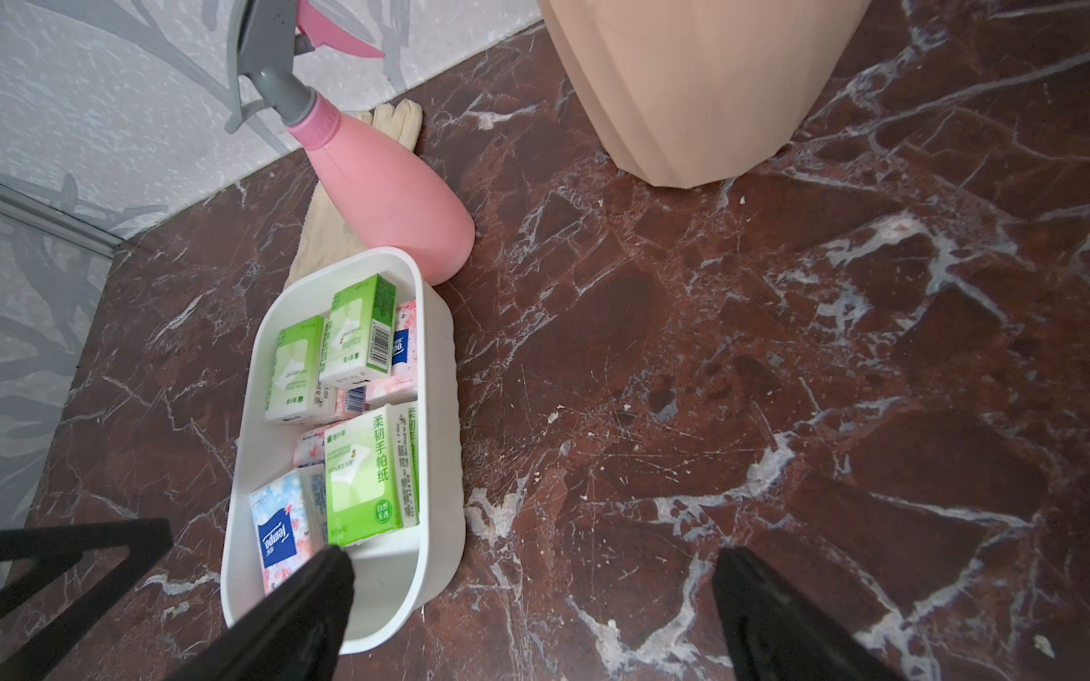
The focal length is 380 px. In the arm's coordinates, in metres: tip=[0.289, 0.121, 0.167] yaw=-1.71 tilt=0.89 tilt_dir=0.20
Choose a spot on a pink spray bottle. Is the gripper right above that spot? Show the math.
Pink spray bottle: at (399, 206)
Spot straight below the gripper: (634, 523)
Gap right in the picture ≈ -0.140 m
Gap up in the picture ≈ 0.200 m
Picture right, in the arm's axes = (cos(yaw), sin(yaw)) = (cos(-1.71), sin(-1.71)) = (-0.139, -0.990)
Picture up, in the arm's axes = (-sin(yaw), cos(yaw)) = (0.990, -0.139)
Move = gap right * picture right + gap up * picture up = -0.140 * (-0.139, -0.990) + 0.200 * (0.990, -0.139) = (0.217, 0.111) m
Goal = tip + move = (0.289, 0.121) + (0.217, 0.111) = (0.506, 0.232) m
Length of the move = sqrt(0.217^2 + 0.111^2) = 0.244 m
Lined up (within 0.02 m)? 0.244 >= 0.02, so no
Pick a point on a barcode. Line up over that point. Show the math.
Barcode: at (380, 332)
Spot straight below the gripper: (634, 523)
Gap right in the picture ≈ -0.170 m
Gap up in the picture ≈ 0.122 m
Picture right, in the arm's axes = (cos(yaw), sin(yaw)) = (cos(-1.71), sin(-1.71)) = (-0.139, -0.990)
Picture up, in the arm's axes = (-sin(yaw), cos(yaw)) = (0.990, -0.139)
Move = gap right * picture right + gap up * picture up = -0.170 * (-0.139, -0.990) + 0.122 * (0.990, -0.139) = (0.144, 0.151) m
Goal = tip + move = (0.289, 0.121) + (0.144, 0.151) = (0.433, 0.272) m
Length of the move = sqrt(0.144^2 + 0.151^2) = 0.209 m
Lined up to begin with (within 0.02 m)? 0.209 >= 0.02, so no
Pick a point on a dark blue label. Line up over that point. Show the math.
Dark blue label: at (274, 533)
Spot straight below the gripper: (634, 523)
Gap right in the picture ≈ -0.230 m
Gap up in the picture ≈ -0.009 m
Picture right, in the arm's axes = (cos(yaw), sin(yaw)) = (cos(-1.71), sin(-1.71)) = (-0.139, -0.990)
Picture up, in the arm's axes = (-sin(yaw), cos(yaw)) = (0.990, -0.139)
Move = gap right * picture right + gap up * picture up = -0.230 * (-0.139, -0.990) + (-0.009) * (0.990, -0.139) = (0.023, 0.229) m
Goal = tip + move = (0.289, 0.121) + (0.023, 0.229) = (0.312, 0.350) m
Length of the move = sqrt(0.023^2 + 0.229^2) = 0.230 m
Lined up to begin with (within 0.02 m)? 0.230 >= 0.02, so no
